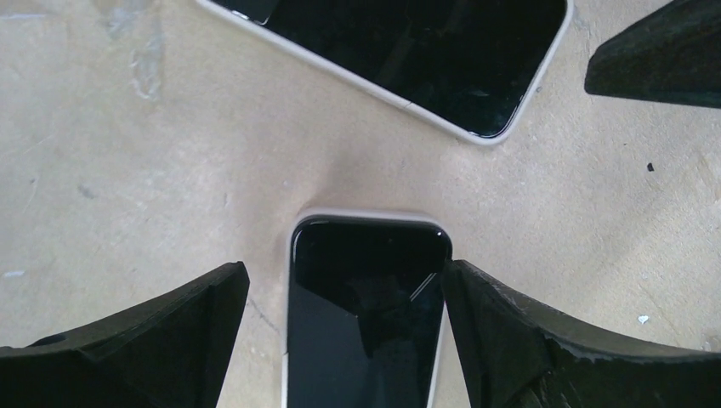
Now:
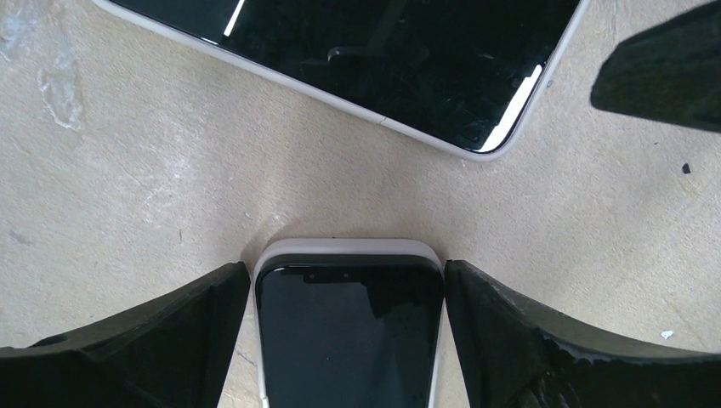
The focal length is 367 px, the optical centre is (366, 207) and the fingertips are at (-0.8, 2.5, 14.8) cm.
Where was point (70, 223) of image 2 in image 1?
[132, 181]
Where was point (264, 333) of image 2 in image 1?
[291, 301]
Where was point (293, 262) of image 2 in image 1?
[325, 219]
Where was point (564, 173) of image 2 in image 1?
[551, 164]
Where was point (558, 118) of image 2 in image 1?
[546, 118]
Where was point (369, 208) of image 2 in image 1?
[389, 184]
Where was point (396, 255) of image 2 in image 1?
[411, 221]
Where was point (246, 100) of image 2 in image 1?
[296, 86]
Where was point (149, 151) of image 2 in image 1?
[210, 122]
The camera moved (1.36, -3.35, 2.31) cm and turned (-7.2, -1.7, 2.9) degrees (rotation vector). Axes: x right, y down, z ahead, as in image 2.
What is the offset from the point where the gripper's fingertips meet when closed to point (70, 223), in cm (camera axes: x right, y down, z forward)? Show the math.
Match in image 1: (132, 181)
Lens distortion: small
Without the rotation = (132, 181) rotated by (7.2, 1.7, -2.9) degrees = (142, 147)
Shift in y = 147 − 223 = -76 px
Pixels from centre = 147 − 207 = -60 px
Depth = (focal length × move down − pixels from centre × move ahead) ÷ shift = (367 × (-3.35) − (-60) × 2.31) ÷ (-76) = (-1229.45 − (-138.6)) ÷ (-76) = -1090.85 ÷ (-76) = 14.4 cm
Right of the camera ≈ -11.8 cm
Down from the camera ≈ 0.6 cm
From the fingertips = (right, down, depth) − fingertips = (-11.8, 0.6, 14.4) − (-0.8, 2.5, 14.8) = (-11.0, -1.9, -0.4) cm
Would closing now pinch that exact spot? no
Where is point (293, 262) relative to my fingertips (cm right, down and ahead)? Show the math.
Match in image 1: (325, 219)
Lens distortion: small
Without the rotation = (325, 219) rotated by (7.2, 1.7, -2.9) degrees = (335, 175)
Shift in y = 175 − 262 = -87 px
Pixels from centre = 175 − 207 = -32 px
Depth = (focal length × move down − pixels from centre × move ahead) ÷ shift = (367 × (-3.35) − (-32) × 2.31) ÷ (-87) = (-1229.45 − (-73.92)) ÷ (-87) = -1155.53 ÷ (-87) = 13.3 cm
Right of the camera = (x − centre x) × depth ÷ focal length = (293 − 366) × 13.3 ÷ 367 = -2.6 cm
Down from the camera = (y − centre y) × depth ÷ focal length = (262 − 207) × 13.3 ÷ 367 = 2.0 cm
From the fingertips = (right, down, depth) − fingertips = (-2.6, 2.0, 13.3) − (-0.8, 2.5, 14.8) = (-1.8, -0.5, -1.5) cm
Would closing now pinch that exact spot? maybe
